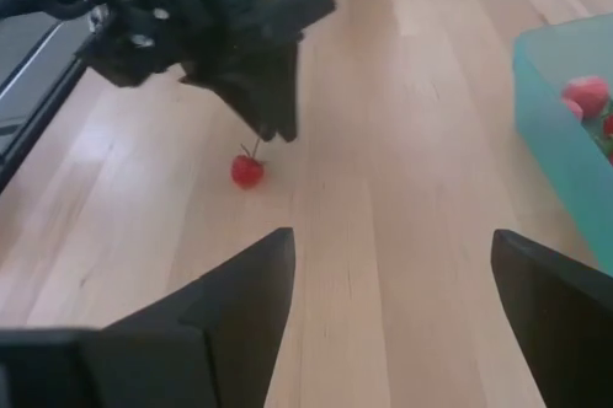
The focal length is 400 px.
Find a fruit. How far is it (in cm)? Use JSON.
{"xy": [585, 90], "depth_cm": 28.9}
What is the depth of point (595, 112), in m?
0.291
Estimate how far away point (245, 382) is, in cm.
7.2
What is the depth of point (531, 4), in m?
0.423
